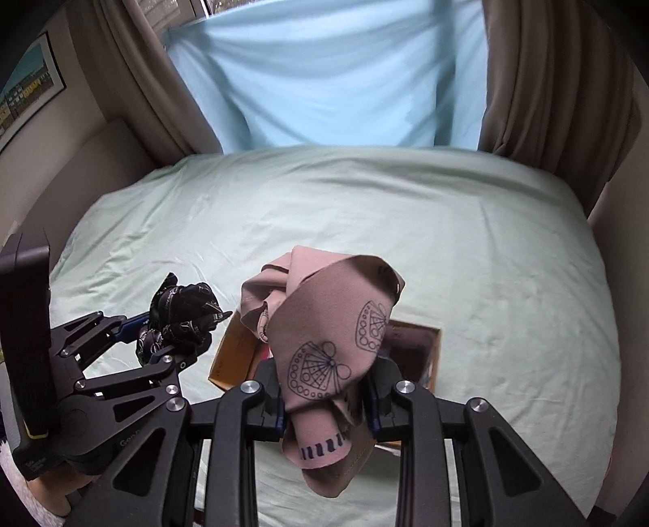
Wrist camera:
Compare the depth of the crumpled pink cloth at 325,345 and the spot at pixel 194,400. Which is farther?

The spot at pixel 194,400

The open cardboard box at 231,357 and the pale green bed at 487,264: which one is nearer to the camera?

The open cardboard box

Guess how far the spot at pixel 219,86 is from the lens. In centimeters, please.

79.9 centimeters

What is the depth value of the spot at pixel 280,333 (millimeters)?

94 millimeters

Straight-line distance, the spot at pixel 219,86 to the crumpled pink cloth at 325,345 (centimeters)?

122.1 centimeters

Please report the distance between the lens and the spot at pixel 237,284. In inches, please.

21.1 inches

